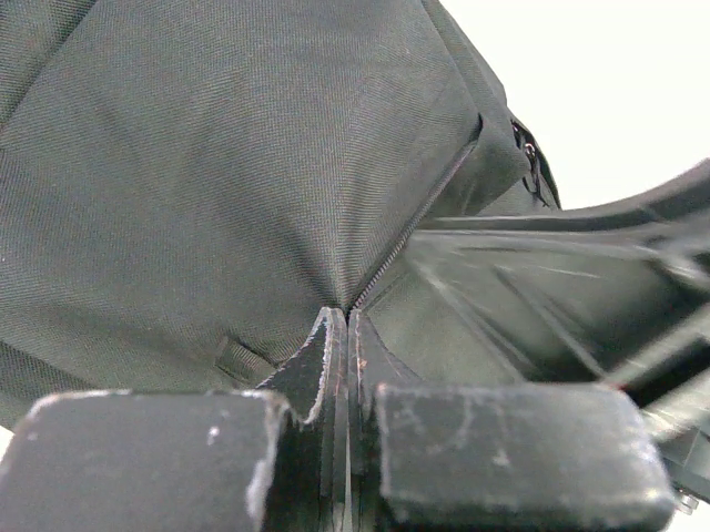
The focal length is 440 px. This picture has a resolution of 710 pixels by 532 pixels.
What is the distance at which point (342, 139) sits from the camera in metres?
0.164

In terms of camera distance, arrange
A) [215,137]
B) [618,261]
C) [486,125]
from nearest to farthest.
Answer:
[618,261] < [215,137] < [486,125]

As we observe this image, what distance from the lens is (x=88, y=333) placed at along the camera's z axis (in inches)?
6.40

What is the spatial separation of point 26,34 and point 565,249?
0.668ft

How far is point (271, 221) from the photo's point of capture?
163mm

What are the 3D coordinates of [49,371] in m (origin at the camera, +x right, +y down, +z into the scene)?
(-0.117, 0.040, 0.164)

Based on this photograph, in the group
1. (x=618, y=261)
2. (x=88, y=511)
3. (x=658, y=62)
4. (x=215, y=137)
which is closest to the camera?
(x=88, y=511)

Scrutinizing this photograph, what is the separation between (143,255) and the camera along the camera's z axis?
16.3 cm

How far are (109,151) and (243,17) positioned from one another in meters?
0.071

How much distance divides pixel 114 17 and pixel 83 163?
2.21 inches

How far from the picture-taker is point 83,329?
16.2 centimetres

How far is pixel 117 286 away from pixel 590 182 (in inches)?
17.19

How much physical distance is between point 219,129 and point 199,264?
5.0 centimetres

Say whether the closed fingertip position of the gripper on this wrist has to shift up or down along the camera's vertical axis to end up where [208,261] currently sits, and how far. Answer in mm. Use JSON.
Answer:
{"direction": "up", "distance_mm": 21}

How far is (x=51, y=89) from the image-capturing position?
0.511 feet

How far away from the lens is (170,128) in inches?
6.15

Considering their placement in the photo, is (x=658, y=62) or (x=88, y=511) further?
(x=658, y=62)

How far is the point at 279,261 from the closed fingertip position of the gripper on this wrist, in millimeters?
38

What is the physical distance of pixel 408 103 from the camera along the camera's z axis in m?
0.187

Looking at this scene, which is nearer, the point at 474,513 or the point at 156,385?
the point at 474,513

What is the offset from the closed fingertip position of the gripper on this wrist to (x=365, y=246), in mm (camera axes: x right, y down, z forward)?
(7, -26, 12)

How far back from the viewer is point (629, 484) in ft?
0.100

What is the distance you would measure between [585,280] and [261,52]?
0.141 meters

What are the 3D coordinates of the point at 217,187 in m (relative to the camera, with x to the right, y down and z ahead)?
(-0.051, -0.030, 0.161)

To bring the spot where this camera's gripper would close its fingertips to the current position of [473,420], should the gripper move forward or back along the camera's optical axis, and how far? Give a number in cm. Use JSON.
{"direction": "back", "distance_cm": 11.6}

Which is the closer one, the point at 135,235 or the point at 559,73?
the point at 135,235

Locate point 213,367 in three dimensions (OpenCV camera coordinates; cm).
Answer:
(-5.7, 4.0, 17.4)
